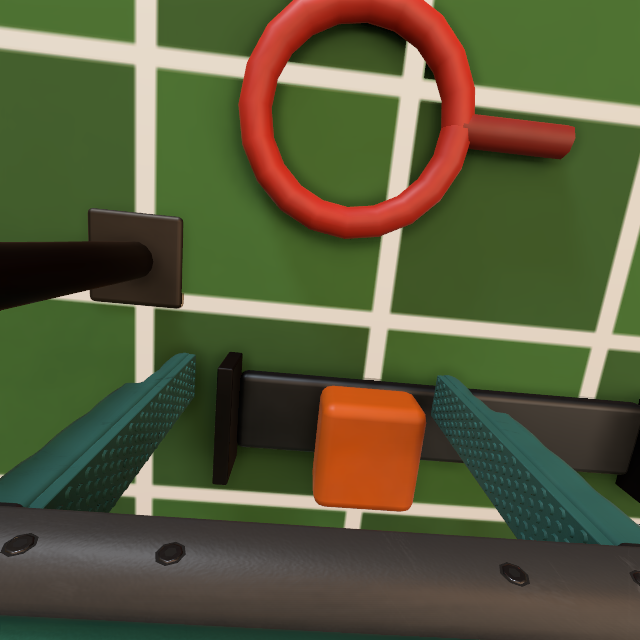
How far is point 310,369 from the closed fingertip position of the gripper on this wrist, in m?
0.017

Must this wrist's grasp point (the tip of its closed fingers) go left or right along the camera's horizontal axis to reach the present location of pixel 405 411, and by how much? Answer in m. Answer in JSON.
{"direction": "right", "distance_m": 0.042}

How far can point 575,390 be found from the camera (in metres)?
0.228

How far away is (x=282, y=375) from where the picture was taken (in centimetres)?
21.6

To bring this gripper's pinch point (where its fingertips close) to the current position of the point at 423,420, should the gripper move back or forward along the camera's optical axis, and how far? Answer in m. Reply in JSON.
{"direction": "back", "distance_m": 0.029}

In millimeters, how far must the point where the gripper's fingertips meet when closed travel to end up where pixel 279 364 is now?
27

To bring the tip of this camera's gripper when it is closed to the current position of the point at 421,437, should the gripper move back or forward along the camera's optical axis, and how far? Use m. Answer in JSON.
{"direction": "back", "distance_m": 0.028}

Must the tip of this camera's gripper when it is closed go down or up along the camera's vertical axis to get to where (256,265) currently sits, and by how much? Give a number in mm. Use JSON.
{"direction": "up", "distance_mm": 65}

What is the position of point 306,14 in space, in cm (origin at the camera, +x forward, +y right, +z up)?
(16.9, -0.6, 13.6)

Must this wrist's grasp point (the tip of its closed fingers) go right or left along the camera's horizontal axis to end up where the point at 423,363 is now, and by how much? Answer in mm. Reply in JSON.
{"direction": "right", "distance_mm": 62}

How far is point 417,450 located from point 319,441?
4.6 centimetres

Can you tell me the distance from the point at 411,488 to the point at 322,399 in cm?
6.0

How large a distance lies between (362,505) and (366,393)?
0.053 metres

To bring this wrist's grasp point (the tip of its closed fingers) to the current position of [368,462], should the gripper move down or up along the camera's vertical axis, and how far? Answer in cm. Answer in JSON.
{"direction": "down", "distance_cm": 3.1}

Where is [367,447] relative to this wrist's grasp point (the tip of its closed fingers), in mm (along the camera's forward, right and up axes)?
(-29, 24, -24)

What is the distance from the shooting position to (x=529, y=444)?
0.447 feet

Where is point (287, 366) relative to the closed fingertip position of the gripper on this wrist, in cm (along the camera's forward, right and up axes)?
(1.4, -1.7, 0.9)

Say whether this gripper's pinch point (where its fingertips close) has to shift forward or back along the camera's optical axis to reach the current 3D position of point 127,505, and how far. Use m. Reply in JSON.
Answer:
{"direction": "forward", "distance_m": 0.030}

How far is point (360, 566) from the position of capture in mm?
64

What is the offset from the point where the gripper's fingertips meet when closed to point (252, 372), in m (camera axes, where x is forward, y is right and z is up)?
(0.011, -0.036, 0.006)
